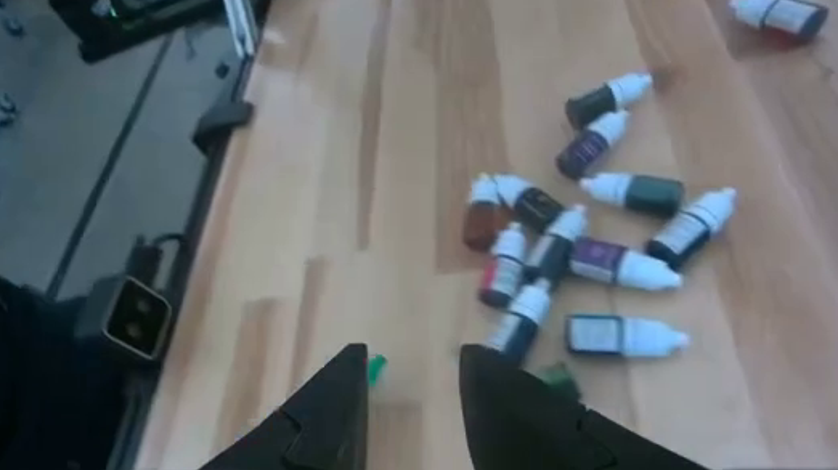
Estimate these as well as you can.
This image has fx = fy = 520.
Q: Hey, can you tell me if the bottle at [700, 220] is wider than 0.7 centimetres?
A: Yes
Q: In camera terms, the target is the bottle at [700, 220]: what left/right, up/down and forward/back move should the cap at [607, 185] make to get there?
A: Right: 2.9 centimetres / down: 2.1 centimetres / back: 3.0 centimetres
